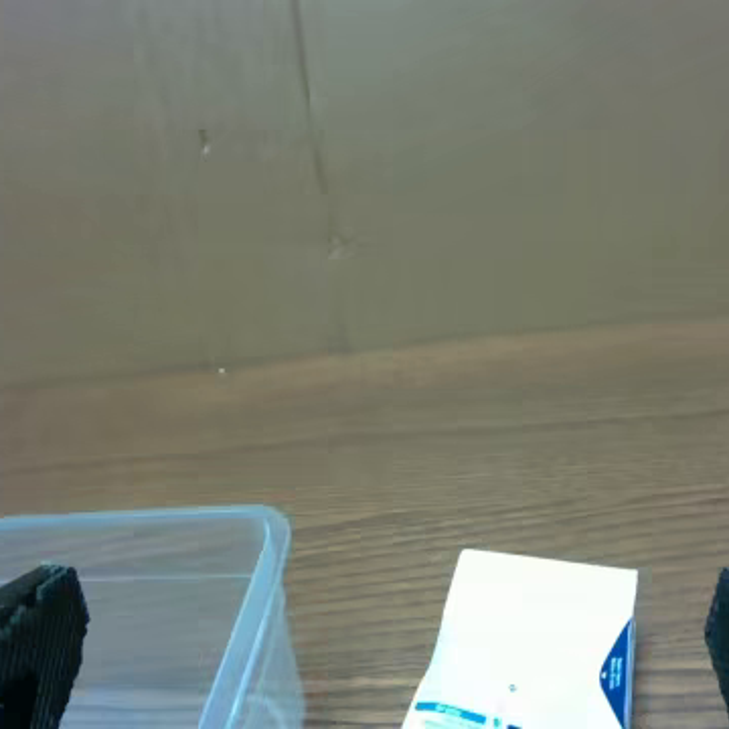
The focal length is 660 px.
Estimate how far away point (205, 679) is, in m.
0.318
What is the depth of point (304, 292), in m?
0.632
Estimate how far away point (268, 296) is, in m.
0.636
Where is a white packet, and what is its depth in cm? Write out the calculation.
Position in the image: (535, 651)
Edge pixels: (438, 639), (632, 649)
Span in pixels = √((632 - 438)² + (649 - 639)²) = 194 px
True span ≈ 7.6 cm
Depth = focal length × true span / span in pixels = 660 × 7.6 / 194 = 25.9 cm
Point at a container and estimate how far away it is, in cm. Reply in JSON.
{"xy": [187, 651], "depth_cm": 31.5}
